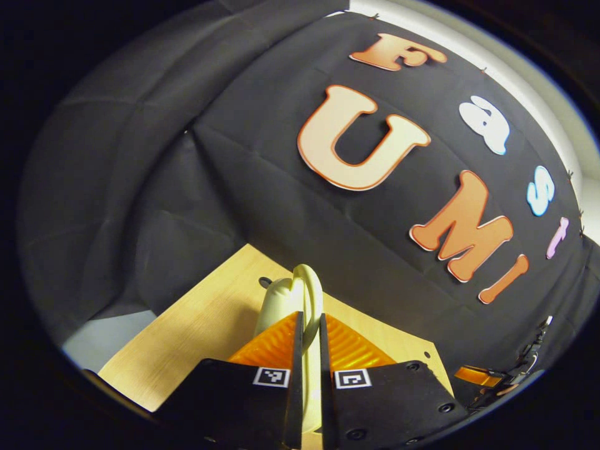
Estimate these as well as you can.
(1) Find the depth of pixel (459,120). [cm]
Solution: 40.4 cm
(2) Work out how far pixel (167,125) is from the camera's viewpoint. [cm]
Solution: 50.2 cm
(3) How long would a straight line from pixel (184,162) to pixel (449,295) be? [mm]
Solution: 1267 mm
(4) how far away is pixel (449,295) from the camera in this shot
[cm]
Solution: 64.5 cm
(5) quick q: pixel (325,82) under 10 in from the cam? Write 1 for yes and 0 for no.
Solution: 0
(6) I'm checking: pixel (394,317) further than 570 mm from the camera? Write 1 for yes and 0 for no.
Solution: 1
